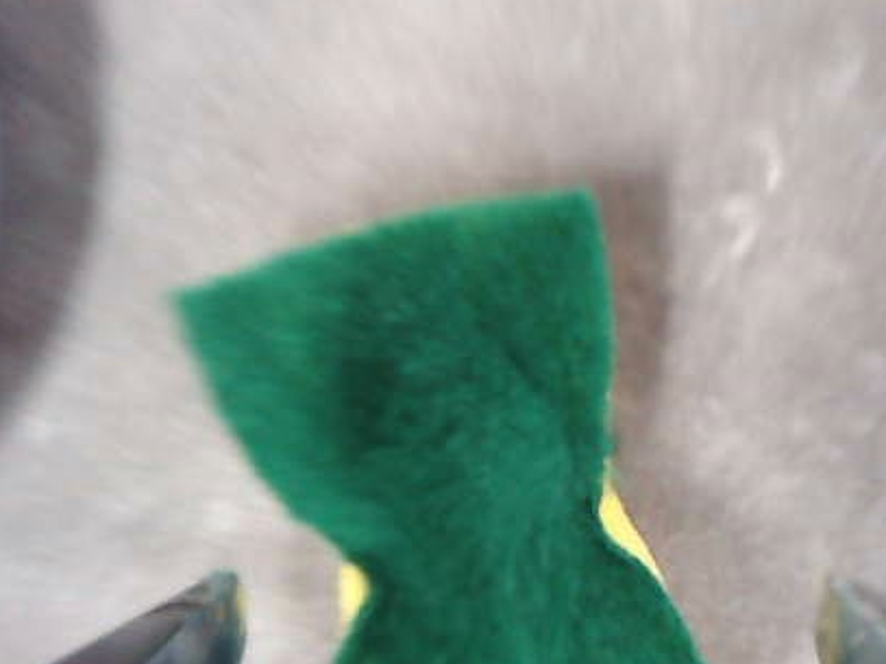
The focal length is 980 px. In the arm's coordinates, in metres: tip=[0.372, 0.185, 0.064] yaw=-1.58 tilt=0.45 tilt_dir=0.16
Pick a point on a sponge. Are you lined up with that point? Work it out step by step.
Sponge: pixel (475, 543)
Going straight down, the gripper lands at: (540, 582)
Offset right in the image ≈ -0.010 m
Offset up in the image ≈ 0.006 m
Image right, in the arm's axes = (cos(yaw), sin(yaw)) = (cos(-1.58), sin(-1.58)) = (-0.009, -1.000)
Image up, in the arm's axes = (-sin(yaw), cos(yaw)) = (1.000, -0.009)
Move = offset right × image right + offset up × image up = -0.010 × (-0.009, -1.000) + 0.006 × (1.000, -0.009) = (0.006, 0.010) m
Goal = tip + move = (0.372, 0.185) + (0.006, 0.010) = (0.378, 0.195) m
Length of the move = √(0.006² + 0.010²) = 0.012 m
Lined up (within 0.02 m)? 0.012 < 0.02, so yes
